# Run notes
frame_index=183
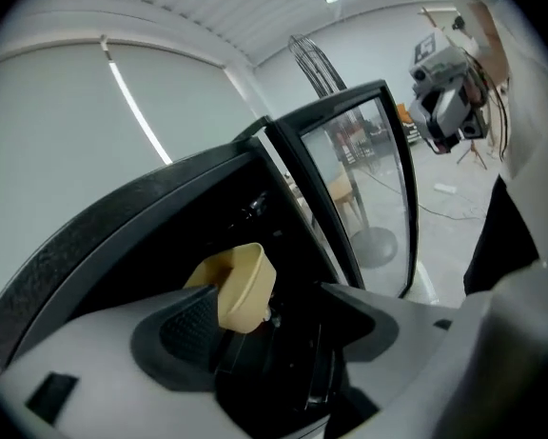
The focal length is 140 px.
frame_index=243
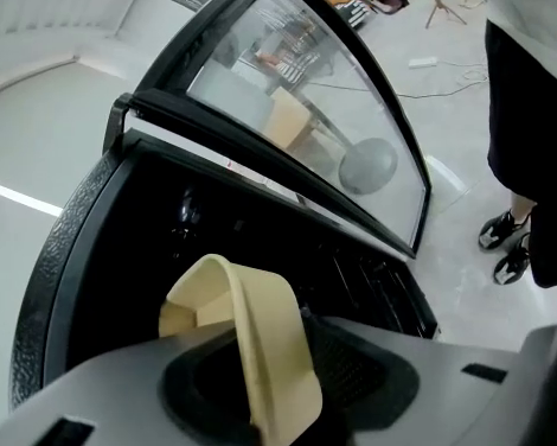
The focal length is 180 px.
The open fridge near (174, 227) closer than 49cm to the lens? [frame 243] yes
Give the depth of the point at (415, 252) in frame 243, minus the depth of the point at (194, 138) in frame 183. -13.2cm
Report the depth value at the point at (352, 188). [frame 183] 32.1cm
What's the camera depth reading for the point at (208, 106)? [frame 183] 103.3cm
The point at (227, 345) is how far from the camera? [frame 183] 30.0cm
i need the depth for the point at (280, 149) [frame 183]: 21.0cm
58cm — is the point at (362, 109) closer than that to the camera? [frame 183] yes
